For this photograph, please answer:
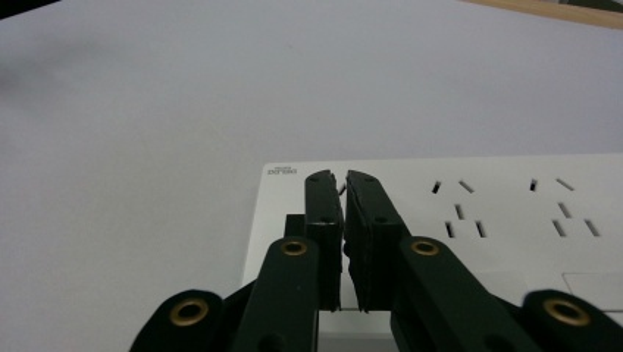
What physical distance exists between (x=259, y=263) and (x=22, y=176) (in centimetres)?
19.3

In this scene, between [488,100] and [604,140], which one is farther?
[488,100]

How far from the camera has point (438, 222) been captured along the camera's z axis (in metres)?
0.136

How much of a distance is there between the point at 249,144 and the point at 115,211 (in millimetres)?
89

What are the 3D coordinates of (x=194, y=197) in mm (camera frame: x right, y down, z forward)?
(-68, 12, 188)

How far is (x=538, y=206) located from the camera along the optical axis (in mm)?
137

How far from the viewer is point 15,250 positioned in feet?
0.565

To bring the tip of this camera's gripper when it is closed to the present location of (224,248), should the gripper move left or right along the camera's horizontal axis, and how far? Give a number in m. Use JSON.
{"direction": "left", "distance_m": 0.053}

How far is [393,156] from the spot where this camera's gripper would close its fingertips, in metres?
0.097

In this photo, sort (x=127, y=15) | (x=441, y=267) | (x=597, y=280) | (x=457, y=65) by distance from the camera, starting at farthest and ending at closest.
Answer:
(x=127, y=15) → (x=457, y=65) → (x=597, y=280) → (x=441, y=267)

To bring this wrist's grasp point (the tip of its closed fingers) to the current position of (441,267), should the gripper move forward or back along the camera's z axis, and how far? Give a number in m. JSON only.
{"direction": "back", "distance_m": 0.048}

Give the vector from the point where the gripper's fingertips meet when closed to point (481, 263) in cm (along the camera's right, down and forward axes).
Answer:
(5.7, 2.5, 1.0)

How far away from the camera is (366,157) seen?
0.198m

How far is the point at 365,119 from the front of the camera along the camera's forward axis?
0.732ft

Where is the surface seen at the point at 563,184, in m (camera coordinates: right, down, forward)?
(0.115, 0.003, 0.144)

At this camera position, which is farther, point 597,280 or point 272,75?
point 272,75

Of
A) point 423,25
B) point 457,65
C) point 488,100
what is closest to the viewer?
point 488,100

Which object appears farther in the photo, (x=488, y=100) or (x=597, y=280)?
(x=488, y=100)

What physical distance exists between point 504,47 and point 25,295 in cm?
36.8

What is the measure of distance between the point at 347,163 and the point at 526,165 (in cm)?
8.6

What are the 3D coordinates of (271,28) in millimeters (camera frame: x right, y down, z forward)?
(-41, -156, 334)

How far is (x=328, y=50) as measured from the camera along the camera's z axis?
0.293 m

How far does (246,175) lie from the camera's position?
19.6 centimetres

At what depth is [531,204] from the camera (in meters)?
0.138

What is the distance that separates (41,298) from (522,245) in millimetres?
217

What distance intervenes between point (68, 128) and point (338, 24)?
0.857ft

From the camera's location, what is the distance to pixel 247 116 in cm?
23.5
